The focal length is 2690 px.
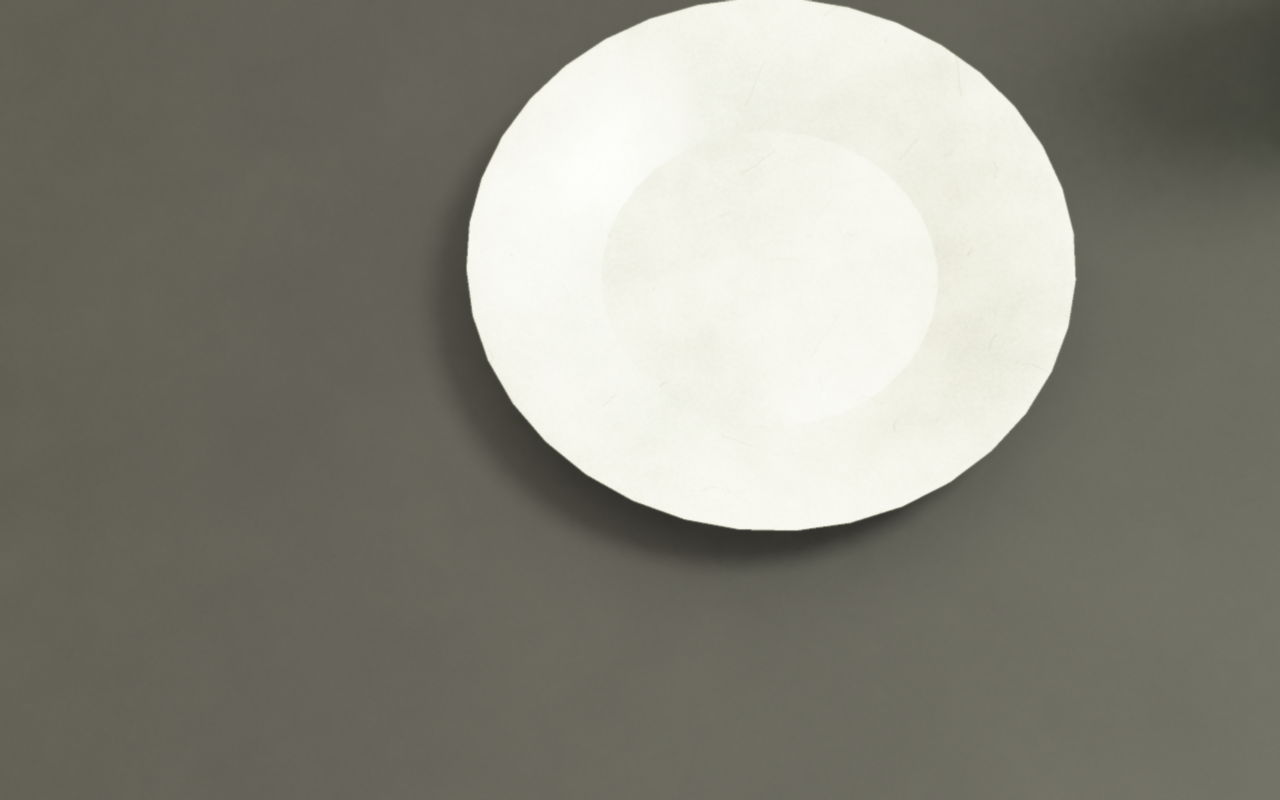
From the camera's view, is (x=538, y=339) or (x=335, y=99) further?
(x=335, y=99)

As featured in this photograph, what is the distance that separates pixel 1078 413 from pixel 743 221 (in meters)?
0.104

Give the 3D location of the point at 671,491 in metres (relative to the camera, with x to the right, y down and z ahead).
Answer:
(0.008, 0.023, 0.683)

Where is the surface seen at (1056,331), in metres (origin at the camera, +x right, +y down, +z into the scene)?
(0.108, -0.018, 0.700)

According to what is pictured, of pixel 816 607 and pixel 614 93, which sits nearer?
pixel 816 607

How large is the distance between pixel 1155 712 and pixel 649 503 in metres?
0.137

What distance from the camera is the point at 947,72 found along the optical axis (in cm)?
73.7

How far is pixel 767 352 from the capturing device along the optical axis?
28.08 inches

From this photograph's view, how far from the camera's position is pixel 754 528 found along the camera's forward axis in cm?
67.7

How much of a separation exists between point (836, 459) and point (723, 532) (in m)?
0.035

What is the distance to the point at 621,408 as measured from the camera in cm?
70.0

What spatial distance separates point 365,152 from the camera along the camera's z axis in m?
0.747

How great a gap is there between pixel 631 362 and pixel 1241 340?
0.162m

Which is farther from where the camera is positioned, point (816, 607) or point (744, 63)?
point (744, 63)

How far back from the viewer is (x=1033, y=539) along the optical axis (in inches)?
27.28

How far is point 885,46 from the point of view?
2.432 ft

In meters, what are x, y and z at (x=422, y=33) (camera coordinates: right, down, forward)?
(-0.062, -0.104, 0.764)

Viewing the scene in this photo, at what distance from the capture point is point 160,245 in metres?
0.736

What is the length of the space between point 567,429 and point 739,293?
6.5 centimetres

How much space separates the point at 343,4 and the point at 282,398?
0.412ft

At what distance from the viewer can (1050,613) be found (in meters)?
0.684
